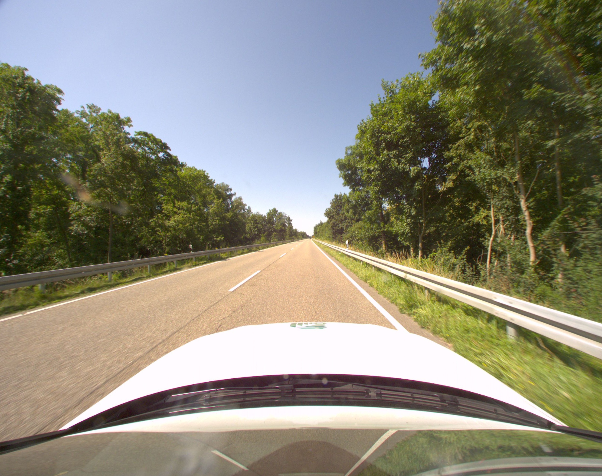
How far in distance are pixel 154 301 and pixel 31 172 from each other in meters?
14.7

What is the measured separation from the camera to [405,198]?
1314 cm

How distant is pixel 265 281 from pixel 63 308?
16.8 ft

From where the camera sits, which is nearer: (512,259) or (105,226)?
(512,259)

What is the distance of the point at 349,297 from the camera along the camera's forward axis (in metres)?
5.78

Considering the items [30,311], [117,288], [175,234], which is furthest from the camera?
[175,234]

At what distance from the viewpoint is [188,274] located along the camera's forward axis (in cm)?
1026

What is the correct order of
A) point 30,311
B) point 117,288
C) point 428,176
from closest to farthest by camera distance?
point 30,311, point 117,288, point 428,176

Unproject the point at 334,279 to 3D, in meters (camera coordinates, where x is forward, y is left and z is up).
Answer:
(8.45, -1.11, -1.57)

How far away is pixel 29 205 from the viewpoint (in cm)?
1244

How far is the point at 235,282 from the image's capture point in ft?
26.2

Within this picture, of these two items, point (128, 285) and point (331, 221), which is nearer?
point (128, 285)

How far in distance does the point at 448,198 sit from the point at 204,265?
14939 millimetres

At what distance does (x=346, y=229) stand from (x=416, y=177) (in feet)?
95.8

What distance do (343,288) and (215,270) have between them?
709cm

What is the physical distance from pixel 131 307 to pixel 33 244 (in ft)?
53.5

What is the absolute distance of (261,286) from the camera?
23.7ft

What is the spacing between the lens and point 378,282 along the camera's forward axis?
647cm

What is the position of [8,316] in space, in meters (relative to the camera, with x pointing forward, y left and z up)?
(4.77, 6.28, -1.67)

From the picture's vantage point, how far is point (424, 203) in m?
12.2

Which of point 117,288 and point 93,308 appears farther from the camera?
point 117,288

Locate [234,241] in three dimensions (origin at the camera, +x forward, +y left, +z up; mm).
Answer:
(37473, 11741, -724)

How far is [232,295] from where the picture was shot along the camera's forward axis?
20.3ft
